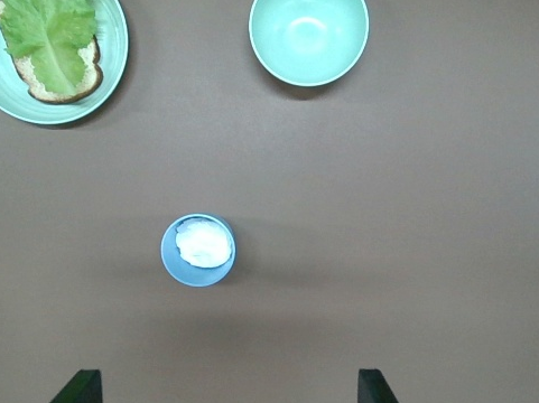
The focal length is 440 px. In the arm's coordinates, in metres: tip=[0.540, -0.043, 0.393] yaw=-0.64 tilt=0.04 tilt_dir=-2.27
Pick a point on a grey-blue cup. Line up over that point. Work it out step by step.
Grey-blue cup: at (194, 277)
Going straight down, the gripper lands at: (252, 223)
Offset right in the picture ≈ -0.072 m
Offset up in the picture ≈ -0.061 m
Picture right, in the arm's axes = (cos(yaw), sin(yaw)) = (cos(-0.64), sin(-0.64)) = (0.802, -0.597)
Picture up, in the arm's axes = (-sin(yaw), cos(yaw)) = (0.597, 0.802)
Move = offset right · picture right + offset up · picture up = -0.072 · (0.802, -0.597) + (-0.061) · (0.597, 0.802) = (-0.094, -0.006) m
New position = tip + move = (0.540, -0.043) + (-0.094, -0.006) = (0.446, -0.049) m
Distance to move = √((-0.094)² + (-0.006)²) = 0.094 m
Lined up before moving (within 0.02 m)? 0.094 ≥ 0.02, so no
